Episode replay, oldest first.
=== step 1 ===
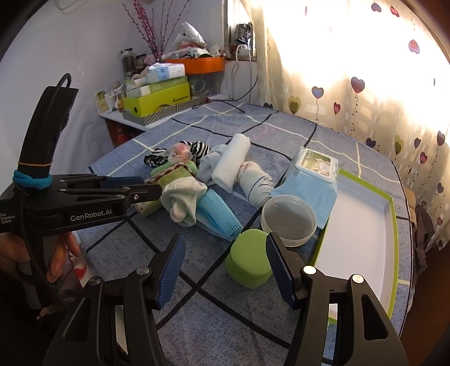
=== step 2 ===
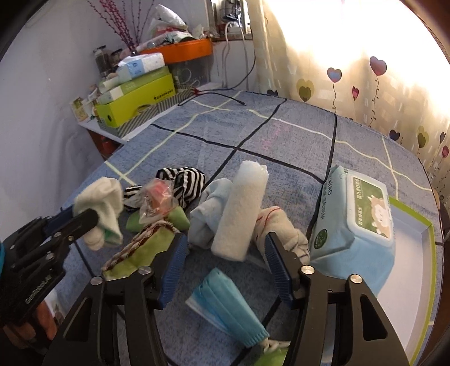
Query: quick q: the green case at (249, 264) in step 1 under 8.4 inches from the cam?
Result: yes
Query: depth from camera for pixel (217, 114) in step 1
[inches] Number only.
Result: 22.2
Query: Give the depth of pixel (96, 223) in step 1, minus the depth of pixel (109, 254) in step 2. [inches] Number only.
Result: -3.9
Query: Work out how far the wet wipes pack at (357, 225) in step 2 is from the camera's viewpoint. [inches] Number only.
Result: 4.7
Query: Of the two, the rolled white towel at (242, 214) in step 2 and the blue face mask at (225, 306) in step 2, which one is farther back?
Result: rolled white towel
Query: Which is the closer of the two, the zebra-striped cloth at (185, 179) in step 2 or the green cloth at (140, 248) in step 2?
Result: green cloth
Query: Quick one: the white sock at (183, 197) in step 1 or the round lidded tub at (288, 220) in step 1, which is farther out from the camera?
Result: white sock
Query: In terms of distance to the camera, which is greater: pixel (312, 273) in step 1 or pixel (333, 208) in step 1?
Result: pixel (333, 208) in step 1
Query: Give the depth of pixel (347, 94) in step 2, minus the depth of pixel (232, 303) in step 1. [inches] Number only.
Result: 7.5
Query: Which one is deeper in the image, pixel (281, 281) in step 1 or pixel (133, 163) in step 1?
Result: pixel (133, 163) in step 1
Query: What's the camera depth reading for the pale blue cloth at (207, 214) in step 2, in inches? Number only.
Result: 6.8
